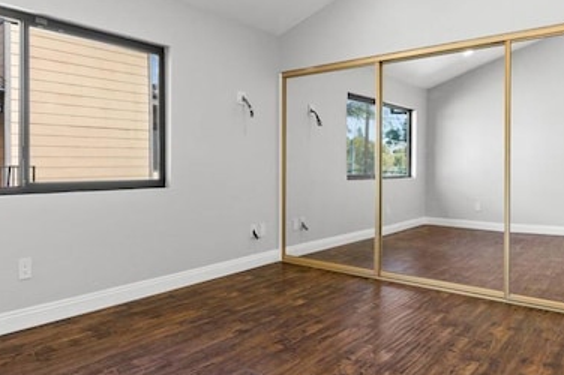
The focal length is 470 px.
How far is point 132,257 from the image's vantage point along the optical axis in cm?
359

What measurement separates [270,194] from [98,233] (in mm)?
2048

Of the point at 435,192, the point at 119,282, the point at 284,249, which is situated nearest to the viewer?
the point at 119,282

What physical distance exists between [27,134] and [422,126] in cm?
322

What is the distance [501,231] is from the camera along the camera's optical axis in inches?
154

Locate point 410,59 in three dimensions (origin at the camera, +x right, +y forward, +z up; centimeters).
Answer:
(110, 423, 113)

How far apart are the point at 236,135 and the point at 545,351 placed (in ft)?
9.31

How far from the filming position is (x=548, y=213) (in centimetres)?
378

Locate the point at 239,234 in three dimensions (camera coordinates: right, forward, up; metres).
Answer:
(-0.43, 4.60, -0.45)

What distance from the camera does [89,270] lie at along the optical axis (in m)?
3.29

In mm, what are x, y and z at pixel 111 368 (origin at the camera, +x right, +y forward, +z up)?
(-885, 2430, -931)

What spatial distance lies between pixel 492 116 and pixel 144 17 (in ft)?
9.37

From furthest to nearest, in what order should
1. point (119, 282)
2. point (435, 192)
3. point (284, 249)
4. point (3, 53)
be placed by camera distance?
point (284, 249), point (435, 192), point (119, 282), point (3, 53)

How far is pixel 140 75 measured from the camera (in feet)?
12.2

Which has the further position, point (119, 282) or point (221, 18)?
point (221, 18)

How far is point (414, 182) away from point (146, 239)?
7.83 ft

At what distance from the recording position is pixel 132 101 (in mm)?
3696

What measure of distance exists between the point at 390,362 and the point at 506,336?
90 centimetres

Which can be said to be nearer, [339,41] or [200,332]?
[200,332]

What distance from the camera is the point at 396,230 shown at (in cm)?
445

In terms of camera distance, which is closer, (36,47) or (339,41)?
(36,47)

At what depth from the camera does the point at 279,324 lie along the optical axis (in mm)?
3160

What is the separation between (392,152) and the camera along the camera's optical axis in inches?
175
